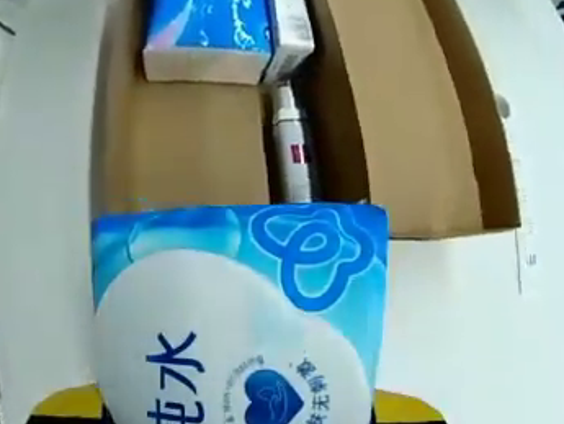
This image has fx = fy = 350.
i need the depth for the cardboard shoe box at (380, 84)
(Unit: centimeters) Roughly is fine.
Approx. 23 centimeters.
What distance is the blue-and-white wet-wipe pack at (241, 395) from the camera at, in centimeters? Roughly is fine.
Approx. 7 centimeters.
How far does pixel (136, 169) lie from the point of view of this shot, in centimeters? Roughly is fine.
Approx. 25 centimeters.
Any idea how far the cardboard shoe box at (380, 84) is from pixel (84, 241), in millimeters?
Approx. 255 millimeters.
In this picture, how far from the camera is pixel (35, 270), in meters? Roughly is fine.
Approx. 0.22 meters.
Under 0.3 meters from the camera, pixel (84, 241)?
Yes.
